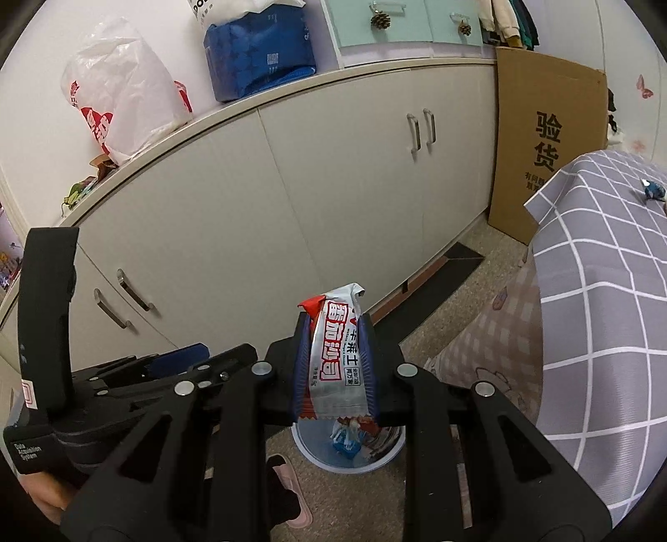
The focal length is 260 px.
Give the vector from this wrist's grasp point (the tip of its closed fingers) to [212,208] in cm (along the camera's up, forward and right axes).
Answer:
(11.6, 26.6, -20.5)

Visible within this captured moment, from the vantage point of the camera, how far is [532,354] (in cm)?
12.3

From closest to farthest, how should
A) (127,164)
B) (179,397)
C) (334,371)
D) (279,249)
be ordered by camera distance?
(179,397) < (334,371) < (127,164) < (279,249)

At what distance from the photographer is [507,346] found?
15.2 cm

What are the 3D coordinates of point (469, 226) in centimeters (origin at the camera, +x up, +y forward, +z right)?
(13.9, 107.7, 62.9)

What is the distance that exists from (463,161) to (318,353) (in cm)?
87.8

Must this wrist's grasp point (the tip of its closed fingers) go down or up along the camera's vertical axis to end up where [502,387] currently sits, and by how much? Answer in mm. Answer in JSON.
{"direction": "down", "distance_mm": 82}

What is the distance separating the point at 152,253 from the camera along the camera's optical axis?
1.176 ft

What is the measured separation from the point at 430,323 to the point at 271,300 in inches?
21.93

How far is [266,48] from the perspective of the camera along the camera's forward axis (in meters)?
0.412

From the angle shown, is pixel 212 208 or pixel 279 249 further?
pixel 279 249

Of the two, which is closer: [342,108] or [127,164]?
[127,164]

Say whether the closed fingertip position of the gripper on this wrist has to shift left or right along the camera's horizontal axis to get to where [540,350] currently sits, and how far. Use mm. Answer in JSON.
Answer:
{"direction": "right", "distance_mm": 128}

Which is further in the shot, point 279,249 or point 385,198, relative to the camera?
point 385,198

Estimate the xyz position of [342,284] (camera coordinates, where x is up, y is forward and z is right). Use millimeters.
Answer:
(-75, 691, 22)

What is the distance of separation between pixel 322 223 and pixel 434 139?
39.3cm

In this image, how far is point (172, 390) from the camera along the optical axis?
0.062 meters

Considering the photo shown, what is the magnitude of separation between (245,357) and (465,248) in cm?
108.2

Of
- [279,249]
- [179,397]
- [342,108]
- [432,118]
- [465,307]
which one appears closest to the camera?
[179,397]

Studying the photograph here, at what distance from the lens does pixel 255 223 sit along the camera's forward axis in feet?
1.500

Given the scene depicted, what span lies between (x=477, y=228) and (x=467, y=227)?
7.7cm

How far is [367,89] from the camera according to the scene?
1.461 ft

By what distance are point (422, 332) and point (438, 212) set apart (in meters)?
0.406

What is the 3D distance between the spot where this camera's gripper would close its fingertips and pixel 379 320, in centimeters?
80.0

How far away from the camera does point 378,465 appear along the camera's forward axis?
1.151 feet

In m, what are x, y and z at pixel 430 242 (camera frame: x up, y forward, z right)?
(0.048, 0.874, 0.342)

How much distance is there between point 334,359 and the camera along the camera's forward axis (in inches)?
3.93
